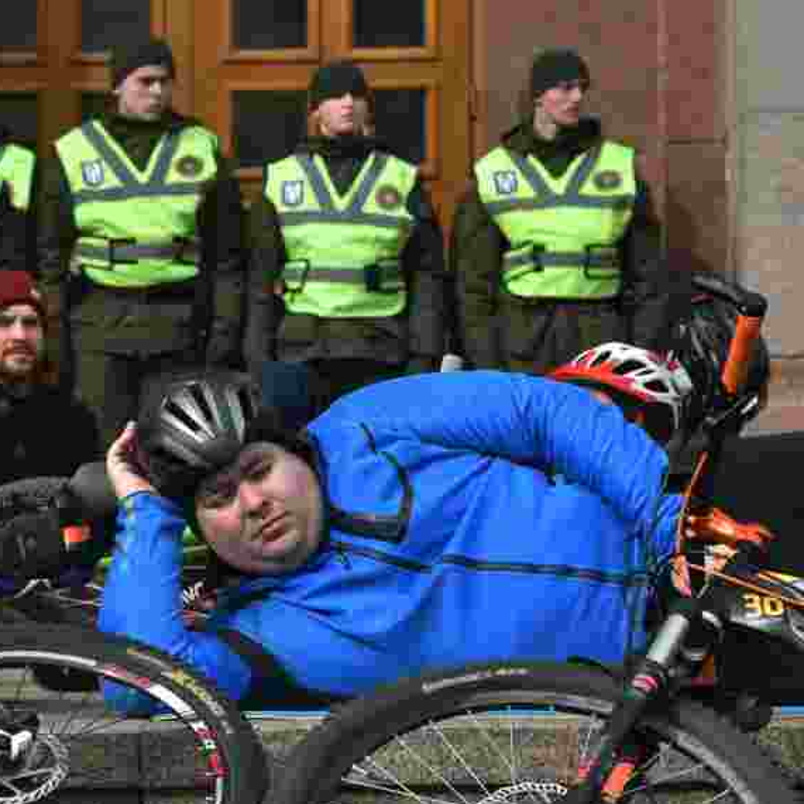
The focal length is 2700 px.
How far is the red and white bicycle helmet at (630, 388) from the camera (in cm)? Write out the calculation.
Endpoints: (568, 360), (681, 427)
Physical size ≈ 32.8 cm
Size in pixels = √((681 − 568)² + (427 − 360)²) = 131 px
Distance = focal length × physical size ÷ size in pixels = 2700 × 32.8 ÷ 131 = 676.0 cm
